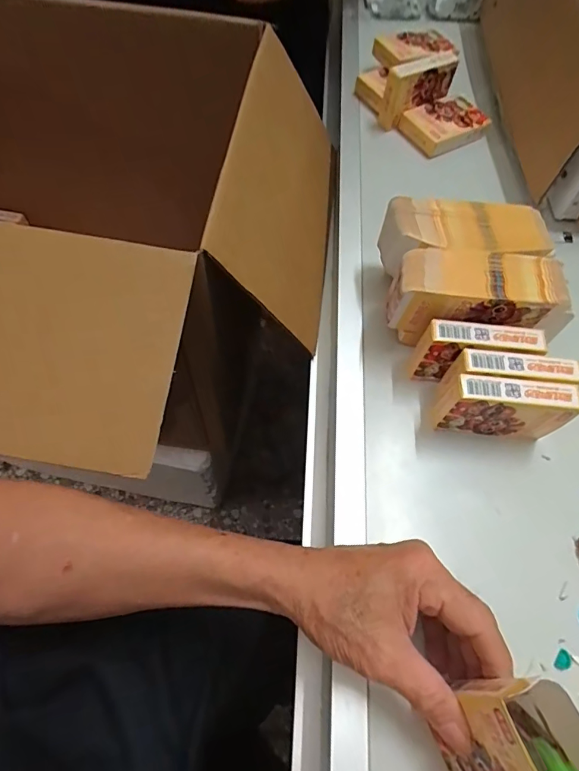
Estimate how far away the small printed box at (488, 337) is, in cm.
38.4
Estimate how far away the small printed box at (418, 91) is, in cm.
55.2
